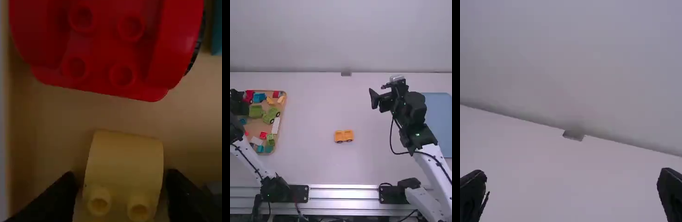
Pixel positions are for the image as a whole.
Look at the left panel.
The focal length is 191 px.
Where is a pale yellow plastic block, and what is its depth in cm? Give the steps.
Pixel: (124, 161)
Edge pixels: (85, 177), (161, 186)
Span in pixels = √((161 - 85)² + (186 - 177)²) = 77 px
Actual span ≈ 3.2 cm
Distance = focal length × actual span / span in pixels = 191 × 3.2 / 77 = 7.9 cm
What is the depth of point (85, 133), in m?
0.093
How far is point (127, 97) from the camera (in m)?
0.070
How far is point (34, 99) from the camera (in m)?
0.090
